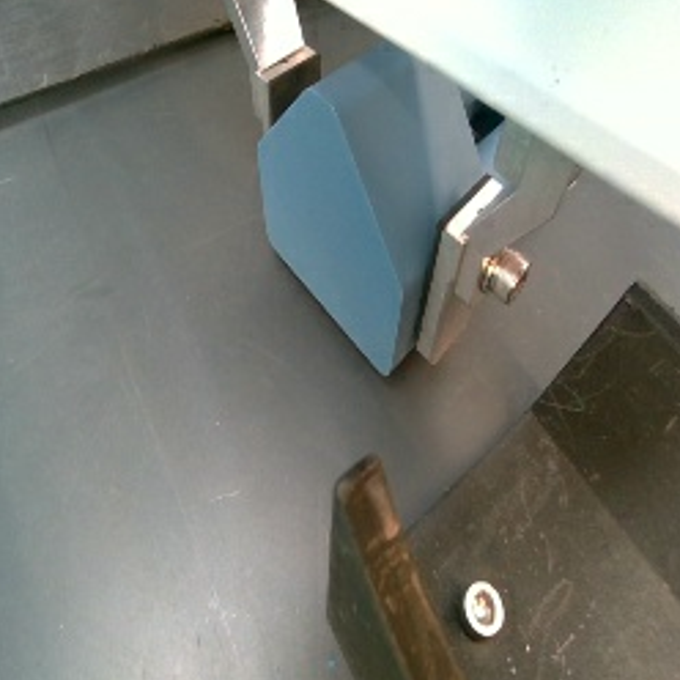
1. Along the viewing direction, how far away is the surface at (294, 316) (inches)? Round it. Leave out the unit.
6
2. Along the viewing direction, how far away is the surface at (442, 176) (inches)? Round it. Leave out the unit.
5
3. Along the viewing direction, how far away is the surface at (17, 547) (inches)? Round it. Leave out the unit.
5
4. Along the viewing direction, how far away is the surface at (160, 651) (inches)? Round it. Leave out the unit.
4
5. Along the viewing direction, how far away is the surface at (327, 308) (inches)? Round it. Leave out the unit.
6
